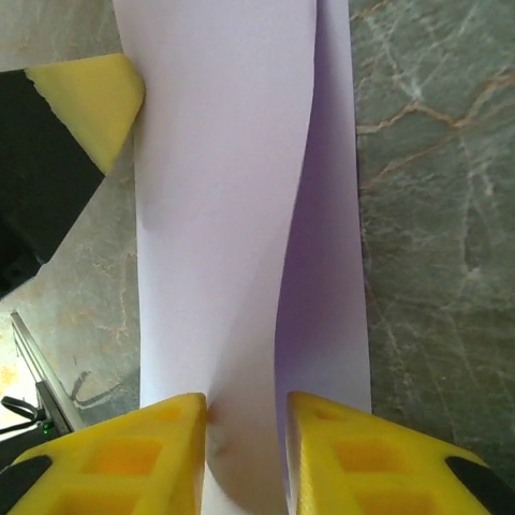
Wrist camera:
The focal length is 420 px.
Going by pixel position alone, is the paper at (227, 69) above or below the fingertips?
Above.
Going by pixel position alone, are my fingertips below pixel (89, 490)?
No.
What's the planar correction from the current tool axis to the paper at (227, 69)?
Left 0.5 centimeters, up 6.8 centimeters.
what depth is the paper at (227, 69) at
10.3 centimeters.
